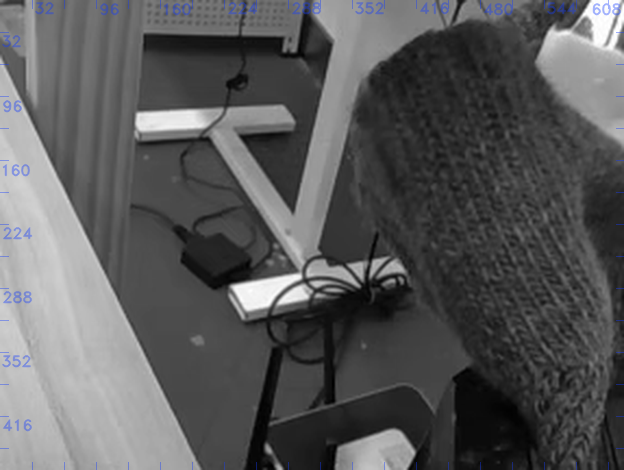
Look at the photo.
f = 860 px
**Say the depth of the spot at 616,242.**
9.7 cm.

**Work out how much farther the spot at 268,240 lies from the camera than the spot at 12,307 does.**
103.7 cm.

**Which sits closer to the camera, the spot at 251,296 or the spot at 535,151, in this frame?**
The spot at 535,151.

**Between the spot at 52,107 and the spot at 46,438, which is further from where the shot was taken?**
The spot at 52,107.

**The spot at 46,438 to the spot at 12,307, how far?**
6.7 cm.

